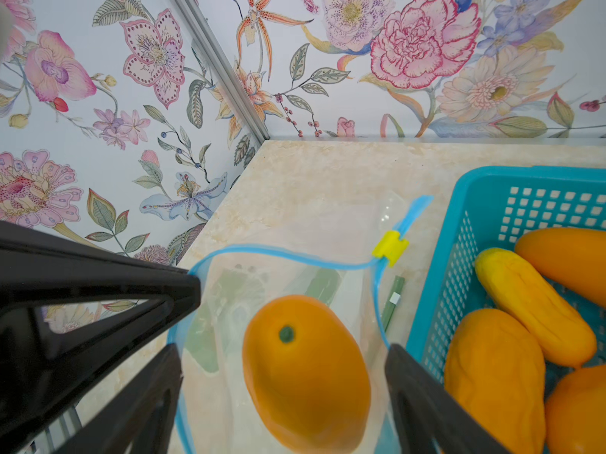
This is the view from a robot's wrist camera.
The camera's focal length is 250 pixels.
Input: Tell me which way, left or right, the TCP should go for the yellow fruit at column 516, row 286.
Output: right
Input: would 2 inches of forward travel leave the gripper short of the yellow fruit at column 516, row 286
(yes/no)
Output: yes
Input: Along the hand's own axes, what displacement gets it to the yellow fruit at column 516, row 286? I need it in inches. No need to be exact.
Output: right by 9 inches, down by 3 inches, forward by 6 inches
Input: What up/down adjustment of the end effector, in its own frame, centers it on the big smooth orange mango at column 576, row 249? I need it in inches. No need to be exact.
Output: down by 2 inches
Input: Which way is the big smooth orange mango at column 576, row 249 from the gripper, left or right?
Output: right
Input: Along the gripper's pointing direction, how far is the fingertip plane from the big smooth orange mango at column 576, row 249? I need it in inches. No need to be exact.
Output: 6 inches
